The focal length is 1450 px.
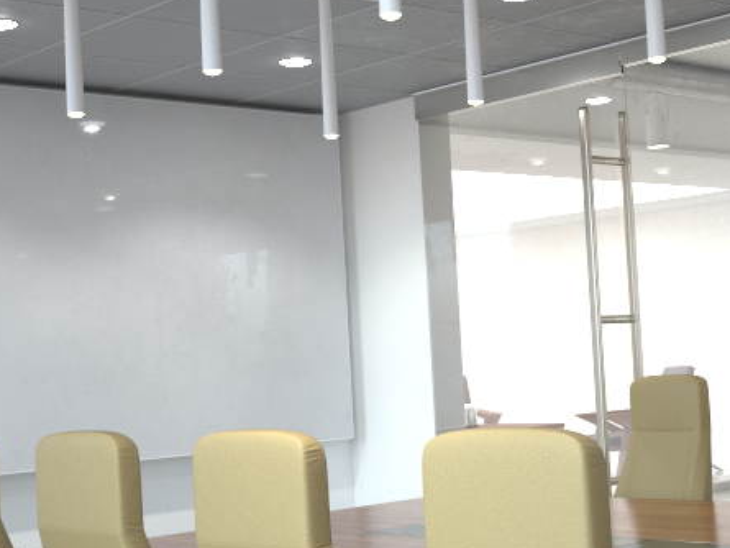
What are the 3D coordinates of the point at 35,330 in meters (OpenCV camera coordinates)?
(-2.10, 0.36, 9.59)

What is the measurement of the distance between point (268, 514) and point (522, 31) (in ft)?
19.9

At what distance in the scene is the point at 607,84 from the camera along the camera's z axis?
367 inches

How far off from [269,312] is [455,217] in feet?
5.04

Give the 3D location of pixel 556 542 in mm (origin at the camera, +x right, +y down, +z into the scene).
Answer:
(342, 479, 2572)

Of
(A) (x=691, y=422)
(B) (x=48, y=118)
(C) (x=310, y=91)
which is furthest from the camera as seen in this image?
(C) (x=310, y=91)

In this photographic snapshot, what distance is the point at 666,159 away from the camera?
8949mm

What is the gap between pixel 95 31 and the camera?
8468 millimetres

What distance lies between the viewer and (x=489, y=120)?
1017 cm

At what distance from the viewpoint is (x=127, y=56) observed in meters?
9.14

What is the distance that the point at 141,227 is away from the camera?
10141 millimetres

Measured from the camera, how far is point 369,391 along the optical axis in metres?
11.2

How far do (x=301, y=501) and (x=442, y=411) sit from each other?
745 centimetres

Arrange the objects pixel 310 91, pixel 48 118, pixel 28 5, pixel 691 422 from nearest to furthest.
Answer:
pixel 691 422, pixel 28 5, pixel 48 118, pixel 310 91

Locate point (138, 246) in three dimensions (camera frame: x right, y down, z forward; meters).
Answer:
(-1.53, -0.18, 10.11)

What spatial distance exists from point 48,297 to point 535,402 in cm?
328

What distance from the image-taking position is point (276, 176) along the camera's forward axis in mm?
10895

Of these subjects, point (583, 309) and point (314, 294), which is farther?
point (314, 294)

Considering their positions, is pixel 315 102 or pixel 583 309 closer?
pixel 583 309

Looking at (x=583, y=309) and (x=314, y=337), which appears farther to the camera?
(x=314, y=337)

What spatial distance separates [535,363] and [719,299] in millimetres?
1608

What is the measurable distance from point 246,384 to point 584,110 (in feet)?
10.5

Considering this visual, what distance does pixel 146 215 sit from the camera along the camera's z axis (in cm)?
1017
